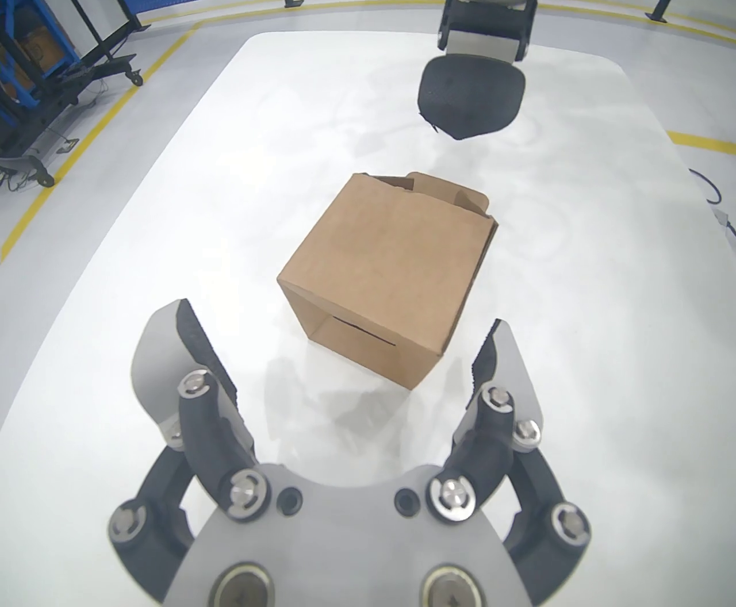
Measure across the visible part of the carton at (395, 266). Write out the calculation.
True size ≈ 8.1 cm
Endpoints: (314, 225), (464, 301)
Apparent size = √((464 - 314)² + (301 - 225)²) = 168 px
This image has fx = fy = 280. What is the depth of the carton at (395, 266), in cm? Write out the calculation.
Depth = focal length · true size / apparent size = 280 · 8.1 / 168 = 13.5 cm
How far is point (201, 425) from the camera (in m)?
0.07
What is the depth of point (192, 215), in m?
0.26
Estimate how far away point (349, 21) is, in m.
1.86
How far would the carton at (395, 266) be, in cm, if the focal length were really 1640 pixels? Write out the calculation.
Depth = focal length · true size / apparent size = 1640 · 8.1 / 168 = 79.1 cm
